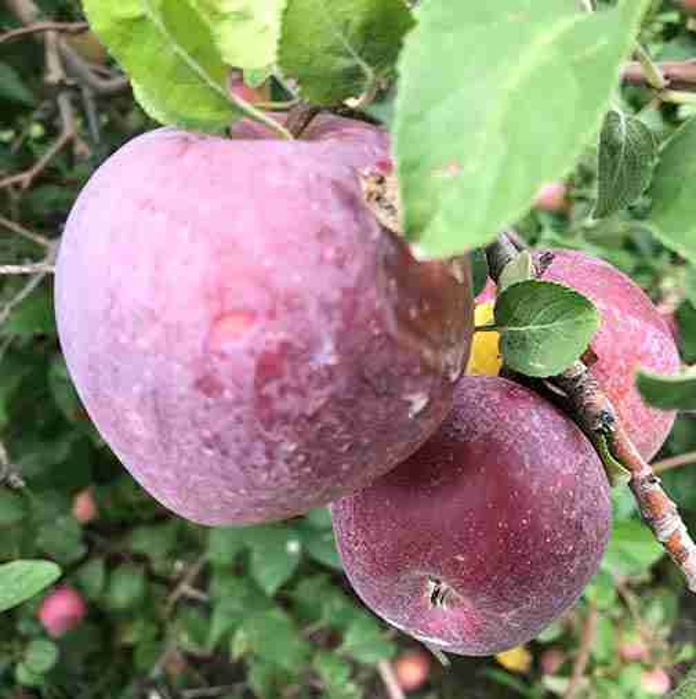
Out of the small red apple in background at [481, 522] and the large purple-red apple at [254, 319], which is closer in?
A) the small red apple in background
B) the large purple-red apple
B) the large purple-red apple
Find the depth of the leaf stem at [651, 69].
A) 0.228 metres
B) 0.379 metres
C) 0.630 metres
B) 0.379 metres
Can you tell how far the spot at [526, 365] is from the camera?
A) 0.170 metres
B) 0.347 metres
B) 0.347 metres
Any idea how far the small red apple in background at [481, 522] is from the leaf stem at [651, 69]?
A) 0.245 metres
B) 0.132 metres
B) 0.132 metres
What's the camera's distance to the spot at [334, 321]?
A) 1.812 metres
B) 0.283 metres
C) 0.525 metres
D) 0.976 metres
B) 0.283 metres
Camera-to-spot at [449, 473] range?
A) 0.212 metres
B) 0.127 metres
C) 0.354 metres
C) 0.354 metres
Estimate the real-world distance between the spot at [334, 321] and the large purple-red apple at [254, 319]. Answer in meters.
0.016 metres
Depth reading at the spot at [308, 105]?
A) 0.172 metres
B) 0.570 metres
C) 0.094 metres
D) 0.313 metres
D) 0.313 metres
